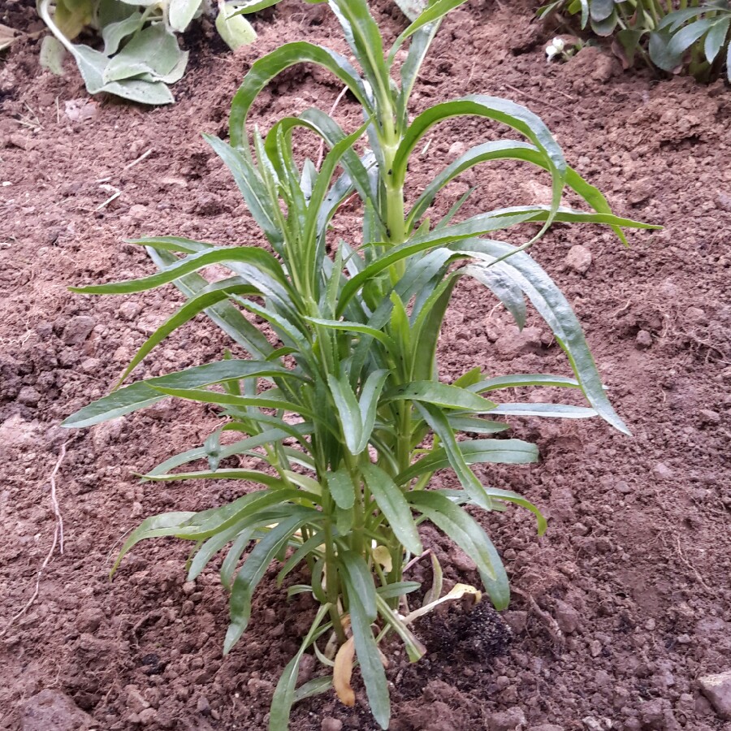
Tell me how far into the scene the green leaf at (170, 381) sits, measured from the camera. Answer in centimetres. About 46.4 centimetres
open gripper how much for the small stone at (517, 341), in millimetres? About 18 millimetres
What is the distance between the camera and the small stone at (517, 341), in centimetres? About 67.2 centimetres
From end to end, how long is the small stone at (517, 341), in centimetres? About 2.8 centimetres
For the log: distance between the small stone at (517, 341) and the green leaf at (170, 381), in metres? About 0.273 metres
